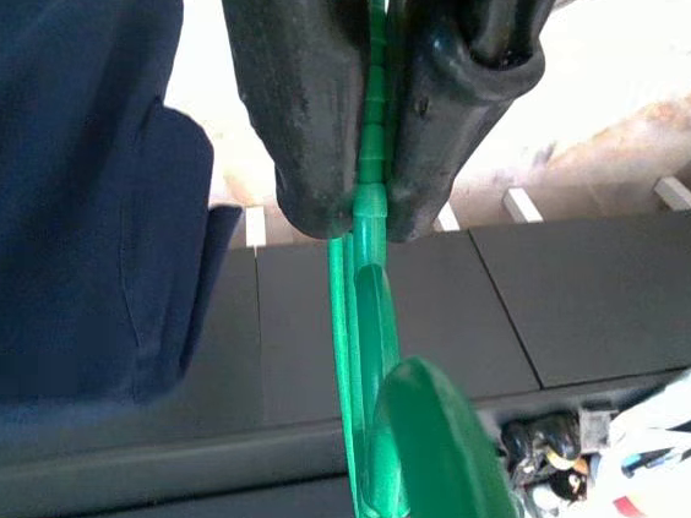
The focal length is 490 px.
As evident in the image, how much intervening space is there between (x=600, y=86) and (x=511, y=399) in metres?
0.68

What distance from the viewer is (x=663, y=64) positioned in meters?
0.96

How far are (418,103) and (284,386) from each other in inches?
24.52

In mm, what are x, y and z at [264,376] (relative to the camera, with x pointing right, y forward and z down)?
(-108, 659, 156)

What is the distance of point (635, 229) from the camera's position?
90.9 centimetres

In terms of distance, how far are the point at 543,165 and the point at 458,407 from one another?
1164 millimetres

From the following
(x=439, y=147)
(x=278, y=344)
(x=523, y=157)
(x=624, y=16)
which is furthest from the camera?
(x=523, y=157)

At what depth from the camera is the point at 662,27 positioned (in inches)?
35.79

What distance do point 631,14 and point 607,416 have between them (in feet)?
2.31

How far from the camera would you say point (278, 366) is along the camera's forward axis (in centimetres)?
67.2

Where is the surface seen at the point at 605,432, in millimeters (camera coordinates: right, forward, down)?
(381, 712, 254)

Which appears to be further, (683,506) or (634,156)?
(634,156)

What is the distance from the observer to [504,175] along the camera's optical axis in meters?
1.11

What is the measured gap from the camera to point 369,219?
0.08 metres

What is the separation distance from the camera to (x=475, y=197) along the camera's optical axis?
3.760 feet

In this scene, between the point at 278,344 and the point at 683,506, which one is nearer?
the point at 278,344

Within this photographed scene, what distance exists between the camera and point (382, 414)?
58mm

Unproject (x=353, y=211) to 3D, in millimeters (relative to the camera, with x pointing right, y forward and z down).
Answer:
(1, 84, -8)

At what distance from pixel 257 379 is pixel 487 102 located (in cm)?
63.5

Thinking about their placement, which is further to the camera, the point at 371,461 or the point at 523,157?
the point at 523,157

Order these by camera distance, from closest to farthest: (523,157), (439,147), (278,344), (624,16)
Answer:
(439,147) → (278,344) → (624,16) → (523,157)

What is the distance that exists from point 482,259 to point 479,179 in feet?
1.07

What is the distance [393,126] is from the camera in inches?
2.96
